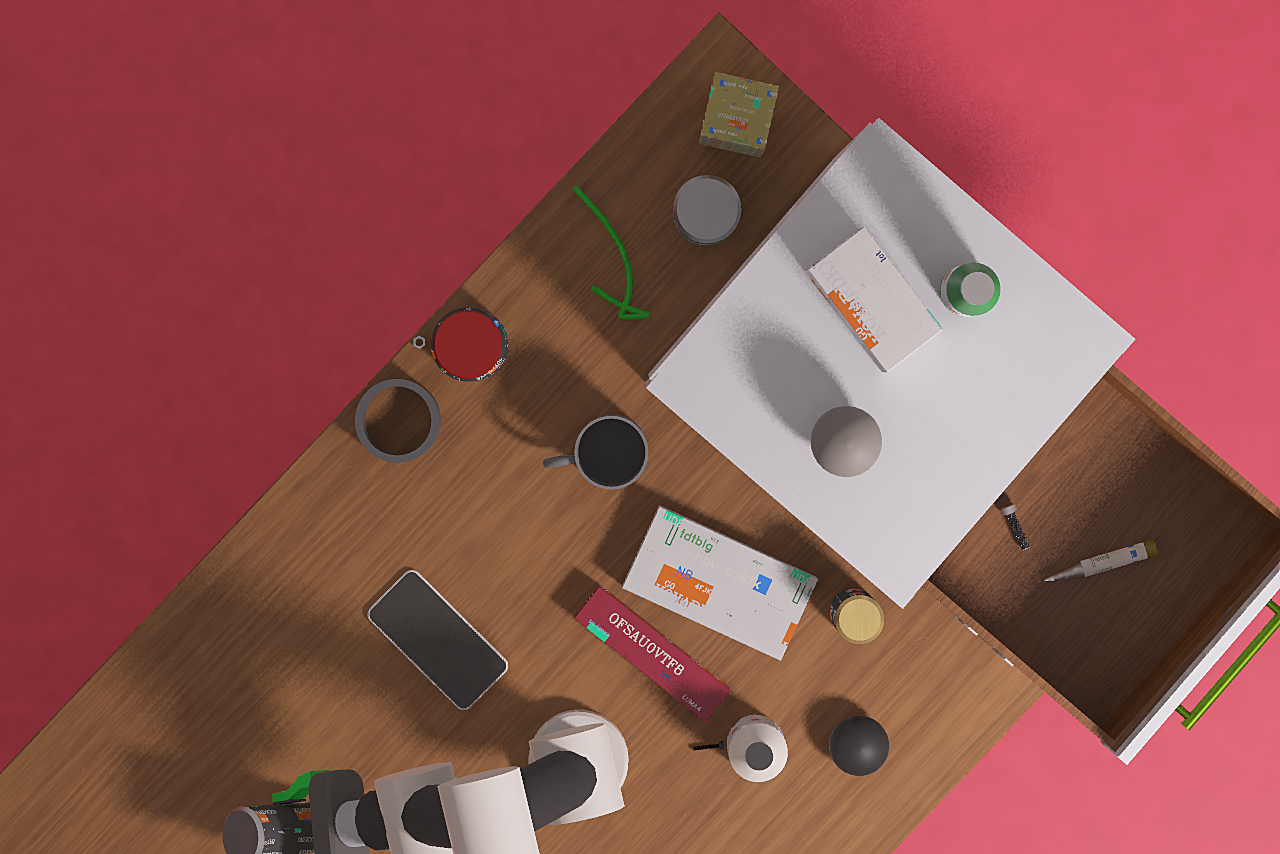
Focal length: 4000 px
> How far would I have to move to get from the marker at (1109, 561) to point (52, 611) in a straight line? I need it in meters. No need to be exact.
Roughly 1.7 meters.
> From this vantage point, how far off is the box at (738, 114)? I need it in meters. No need to be exact.
Roughly 4.3 meters.
> Let me know the depth of the marker at (1109, 561). I need it in meters. No need to be exact.
Roughly 3.9 meters.
